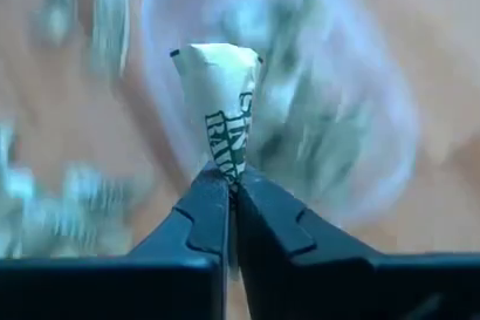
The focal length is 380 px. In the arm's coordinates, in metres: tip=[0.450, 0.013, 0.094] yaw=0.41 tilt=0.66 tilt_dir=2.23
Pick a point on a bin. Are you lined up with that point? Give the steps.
Bin: pixel (308, 99)
Where the gripper would land if it went straight down: (249, 195)
Error right in the image ≈ 0.033 m
Error up in the image ≈ 0.051 m
Image right, in the arm's axes = (cos(yaw), sin(yaw)) = (cos(0.41), sin(0.41)) = (0.917, 0.399)
Image up, in the arm's axes = (-sin(yaw), cos(yaw)) = (-0.399, 0.917)
Move = error right × image right + error up × image up = 0.033 × (0.917, 0.399) + 0.051 × (-0.399, 0.917) = (0.010, 0.060) m
New position = tip + move = (0.450, 0.013) + (0.010, 0.060) = (0.460, 0.073) m
Distance to move = √(0.010² + 0.060²) = 0.061 m
Lined up (within 0.02 m)? 0.061 ≥ 0.02, so no
